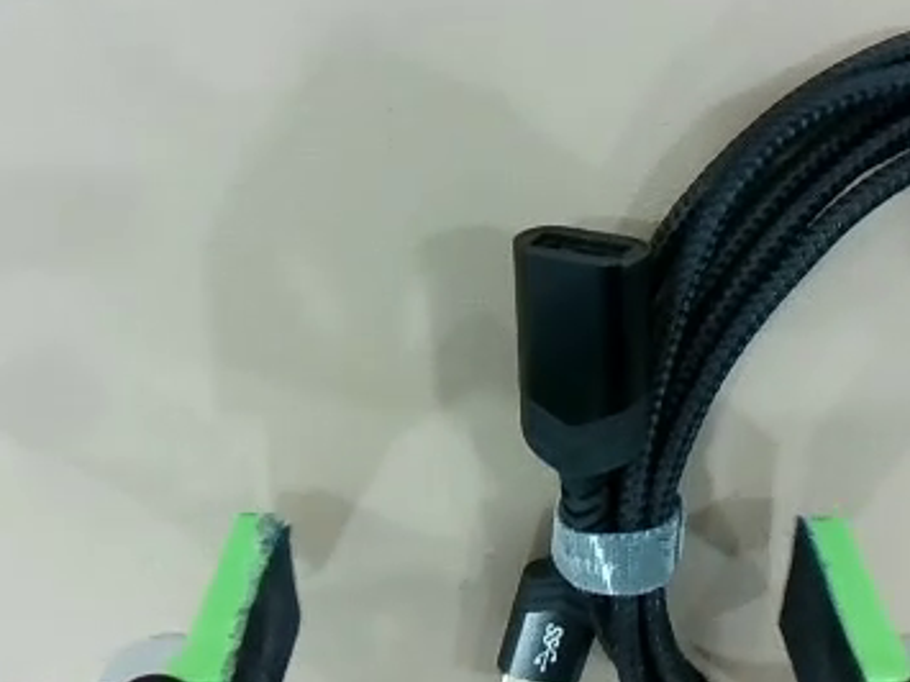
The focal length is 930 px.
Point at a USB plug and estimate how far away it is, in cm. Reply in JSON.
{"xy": [547, 639], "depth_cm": 14.9}
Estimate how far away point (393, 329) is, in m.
0.14
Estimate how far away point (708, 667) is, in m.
0.16
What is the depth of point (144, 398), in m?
0.15
